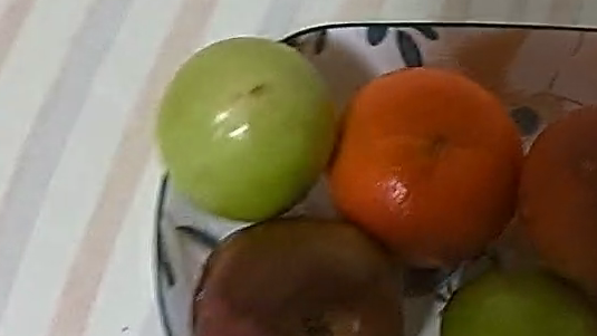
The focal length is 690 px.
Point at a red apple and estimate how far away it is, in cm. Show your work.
Pixel: (300, 305)
Opposite edges: (193, 322), (403, 322)
Span in the image = 403 - 193 = 210 px
Real span ≈ 5.9 cm
Distance from the camera = focal length × real span / span in the image = 690 × 5.9 / 210 = 19.4 cm
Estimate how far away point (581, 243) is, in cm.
18.8
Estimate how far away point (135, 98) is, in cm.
25.5
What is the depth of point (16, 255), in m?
0.24
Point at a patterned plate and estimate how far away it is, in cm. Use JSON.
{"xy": [548, 73], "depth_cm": 25.4}
